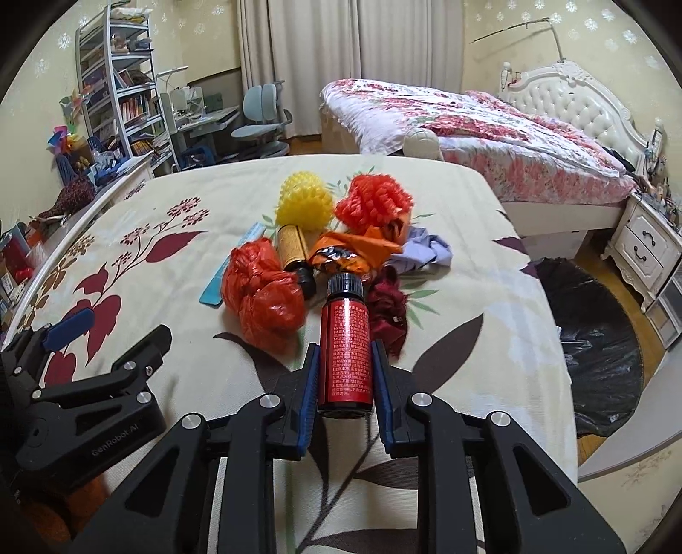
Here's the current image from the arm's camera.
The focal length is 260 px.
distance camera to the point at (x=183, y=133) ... 1.56 metres.
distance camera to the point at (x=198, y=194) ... 0.35 metres.
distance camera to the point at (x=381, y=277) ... 0.17 metres.
